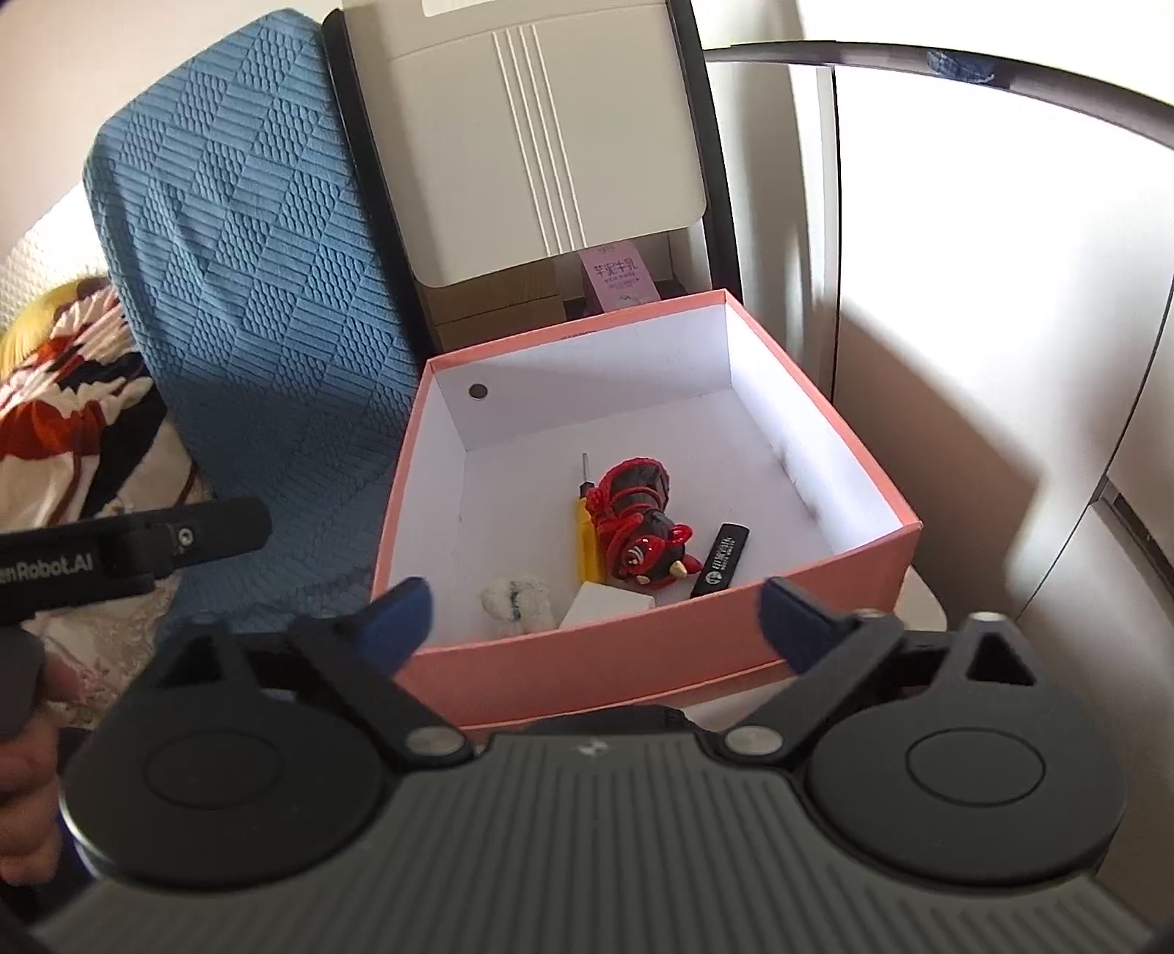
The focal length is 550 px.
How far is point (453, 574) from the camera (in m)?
0.434
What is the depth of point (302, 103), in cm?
36.6
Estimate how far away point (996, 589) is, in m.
0.360
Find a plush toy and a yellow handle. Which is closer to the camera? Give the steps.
Plush toy: pixel (642, 544), depth ≈ 36.3 cm
Yellow handle: pixel (593, 571), depth ≈ 40.2 cm
Compare the depths: 36.3 < 40.2
Closer to the camera: plush toy
